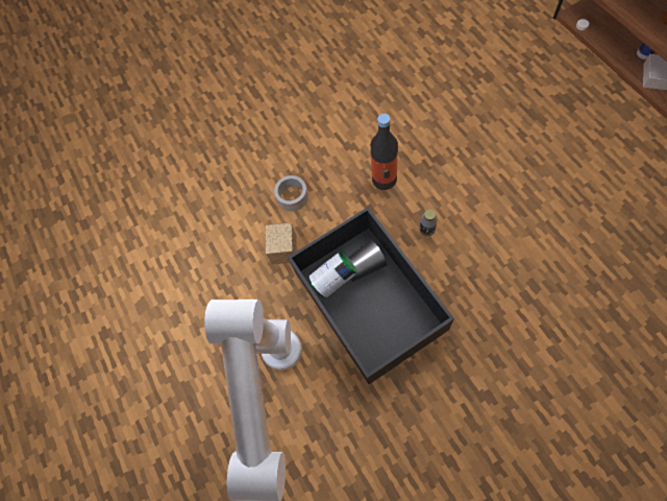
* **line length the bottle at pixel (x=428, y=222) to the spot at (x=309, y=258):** 0.35 metres
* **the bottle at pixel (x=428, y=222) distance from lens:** 1.43 metres
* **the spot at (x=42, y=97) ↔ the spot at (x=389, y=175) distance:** 1.29 metres
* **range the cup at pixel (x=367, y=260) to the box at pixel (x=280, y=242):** 0.25 metres
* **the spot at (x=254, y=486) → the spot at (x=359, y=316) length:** 0.61 metres
